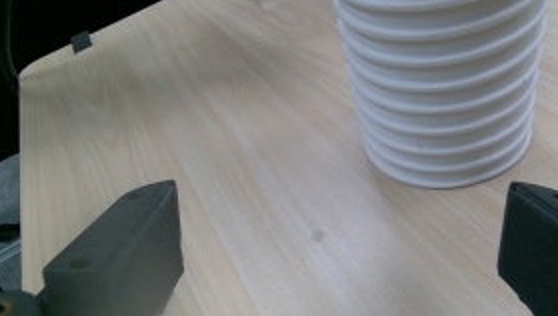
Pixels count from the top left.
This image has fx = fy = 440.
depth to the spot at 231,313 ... 19 cm
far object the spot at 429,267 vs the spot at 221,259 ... the spot at 221,259
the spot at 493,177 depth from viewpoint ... 20 cm
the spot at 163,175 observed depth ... 28 cm
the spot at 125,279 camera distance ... 7 cm
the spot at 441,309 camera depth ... 17 cm
